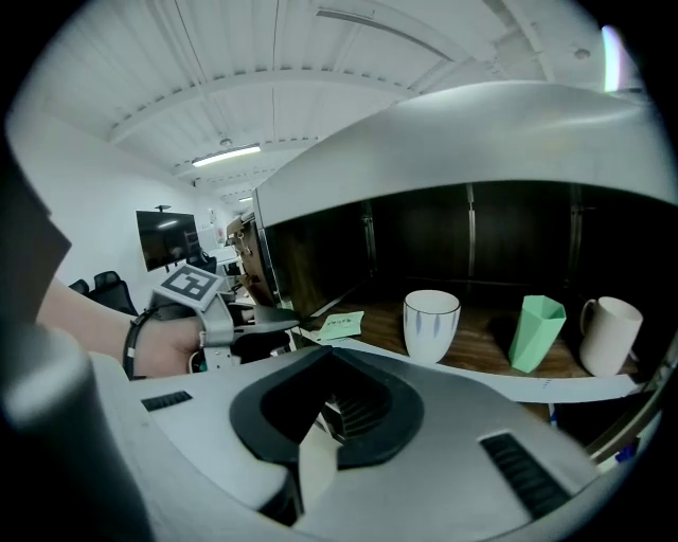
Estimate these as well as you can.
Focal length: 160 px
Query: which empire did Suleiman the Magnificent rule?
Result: The Ottoman Empire
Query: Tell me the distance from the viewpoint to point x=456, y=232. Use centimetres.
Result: 43.3 cm
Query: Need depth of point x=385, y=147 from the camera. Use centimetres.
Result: 11.3 cm
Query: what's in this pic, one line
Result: A wide-angle gripper view of cups on a dark shelf, with someone's arm and a white office-like room off to the left.
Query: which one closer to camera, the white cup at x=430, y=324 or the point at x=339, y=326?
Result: the white cup
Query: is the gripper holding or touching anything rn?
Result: I don't see it holding any of the items on the shelf.
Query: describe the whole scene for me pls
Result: A fisheye view looks over a gripper toward a dark wood-look shelf or cabinet with a few cups and a green note on it. On the left there's a person's arm with a wristband next to a device carrying a black-and-white marker. Behind that is a white room with a wall-side screen, dark chairs and ceiling lights.
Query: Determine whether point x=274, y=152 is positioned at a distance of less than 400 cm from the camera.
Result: yes
